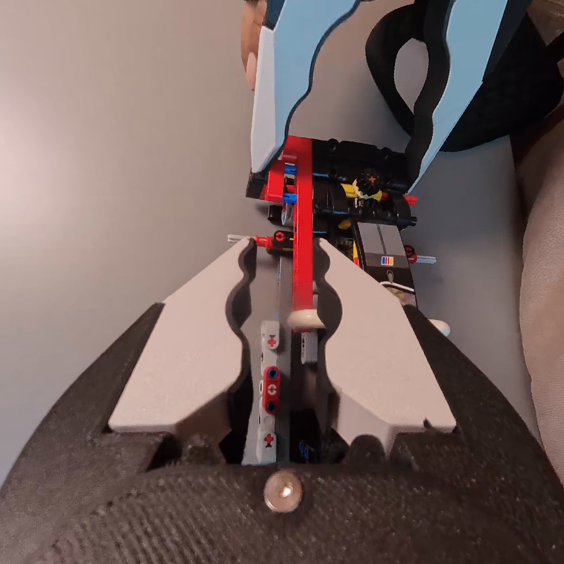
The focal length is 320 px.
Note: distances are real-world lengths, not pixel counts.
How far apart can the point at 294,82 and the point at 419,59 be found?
8.9 centimetres

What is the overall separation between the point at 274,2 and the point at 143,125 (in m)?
0.12

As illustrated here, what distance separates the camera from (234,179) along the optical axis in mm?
207

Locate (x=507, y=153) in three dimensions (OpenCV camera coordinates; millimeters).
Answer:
(193, -110, 268)

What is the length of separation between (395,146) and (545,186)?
10.9 cm

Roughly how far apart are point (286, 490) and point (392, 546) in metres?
0.02

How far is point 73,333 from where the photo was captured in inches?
6.67

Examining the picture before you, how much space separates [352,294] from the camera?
3.89 inches

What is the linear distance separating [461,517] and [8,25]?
1.000 feet

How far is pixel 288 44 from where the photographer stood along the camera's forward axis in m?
0.12

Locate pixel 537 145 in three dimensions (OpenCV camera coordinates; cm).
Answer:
(20.9, -11.2, 25.6)

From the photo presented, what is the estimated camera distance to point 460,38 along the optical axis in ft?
0.43

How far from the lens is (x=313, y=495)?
5.1 cm

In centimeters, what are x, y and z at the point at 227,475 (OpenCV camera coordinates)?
(-0.9, 3.1, 5.3)

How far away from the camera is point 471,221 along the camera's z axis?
9.65 inches

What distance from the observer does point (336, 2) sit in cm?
11.6

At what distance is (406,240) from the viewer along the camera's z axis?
228 millimetres

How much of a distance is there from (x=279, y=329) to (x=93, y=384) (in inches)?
4.95
